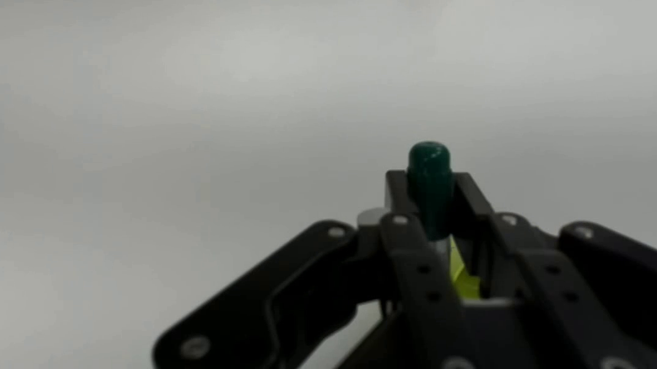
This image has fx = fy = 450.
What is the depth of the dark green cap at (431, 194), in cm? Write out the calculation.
Physical span ≈ 3.5 cm
Endpoints: (426, 141), (436, 239)
Span in the image = √((436 − 426)² + (239 − 141)²) = 99 px
Distance from the camera = focal length × physical span ÷ span in the image = 450 × 3.5 ÷ 99 = 15.9 cm
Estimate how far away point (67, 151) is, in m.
0.30
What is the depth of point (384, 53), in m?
0.36
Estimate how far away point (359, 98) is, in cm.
35.5
